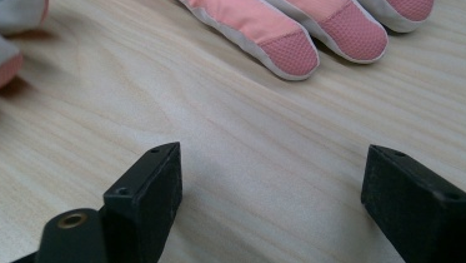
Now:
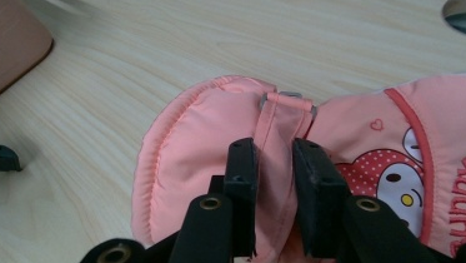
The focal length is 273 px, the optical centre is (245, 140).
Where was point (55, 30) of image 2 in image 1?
out of view
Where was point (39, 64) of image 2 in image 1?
out of view
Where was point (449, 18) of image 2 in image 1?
out of view
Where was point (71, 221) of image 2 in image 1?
out of view
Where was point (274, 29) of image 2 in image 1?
out of view
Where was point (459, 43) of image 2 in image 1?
out of view
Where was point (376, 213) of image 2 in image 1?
on the gripper
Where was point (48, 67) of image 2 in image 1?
out of view
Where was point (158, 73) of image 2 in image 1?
out of view
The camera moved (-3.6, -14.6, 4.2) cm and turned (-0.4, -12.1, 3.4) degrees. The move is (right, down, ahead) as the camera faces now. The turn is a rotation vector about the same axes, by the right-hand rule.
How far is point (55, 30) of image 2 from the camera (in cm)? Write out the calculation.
Same point in image 1: out of view, so can't triangulate
Estimated depth ≈ 28.7 cm
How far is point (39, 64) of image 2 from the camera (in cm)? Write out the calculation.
Same point in image 1: out of view, so can't triangulate
Estimated depth ≈ 26.3 cm
